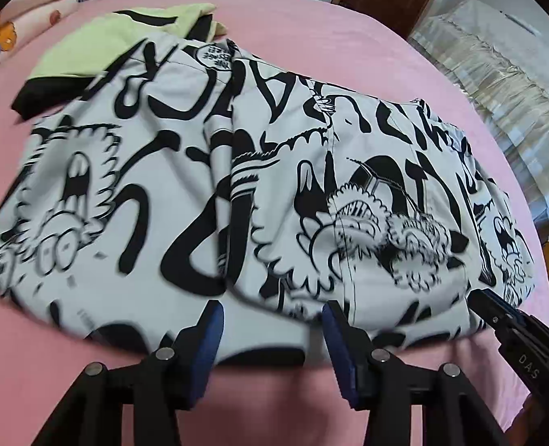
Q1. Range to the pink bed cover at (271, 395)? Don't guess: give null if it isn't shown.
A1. 11.8 centimetres.

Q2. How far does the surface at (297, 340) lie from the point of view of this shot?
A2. 12.1 centimetres.

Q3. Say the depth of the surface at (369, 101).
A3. 22.8 centimetres.

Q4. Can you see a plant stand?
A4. No.

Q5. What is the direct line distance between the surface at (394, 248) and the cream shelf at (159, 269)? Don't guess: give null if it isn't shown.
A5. null

